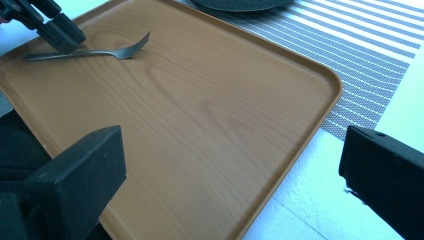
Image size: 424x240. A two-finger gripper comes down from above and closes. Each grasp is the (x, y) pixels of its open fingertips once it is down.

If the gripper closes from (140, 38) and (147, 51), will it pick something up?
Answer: Yes

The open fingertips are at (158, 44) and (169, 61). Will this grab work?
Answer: No

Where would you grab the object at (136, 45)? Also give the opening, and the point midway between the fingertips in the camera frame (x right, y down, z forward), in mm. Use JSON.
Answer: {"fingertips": [[136, 40], [145, 52]], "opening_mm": 33, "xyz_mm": [-97, -101, 298]}

